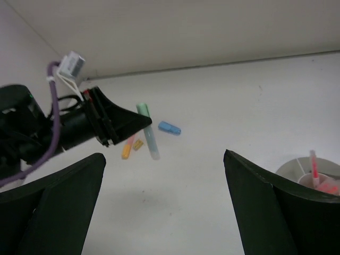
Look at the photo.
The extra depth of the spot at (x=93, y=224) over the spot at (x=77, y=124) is 0.27 m.
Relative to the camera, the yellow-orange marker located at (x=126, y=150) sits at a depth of 0.69 m.
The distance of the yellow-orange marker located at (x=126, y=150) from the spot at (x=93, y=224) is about 0.24 m.
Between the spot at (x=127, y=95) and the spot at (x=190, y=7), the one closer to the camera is the spot at (x=190, y=7).
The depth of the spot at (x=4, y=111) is 0.25 m.
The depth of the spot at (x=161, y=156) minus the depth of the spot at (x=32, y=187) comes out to 0.56 m.
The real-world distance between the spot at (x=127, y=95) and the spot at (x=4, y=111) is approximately 0.62 m.
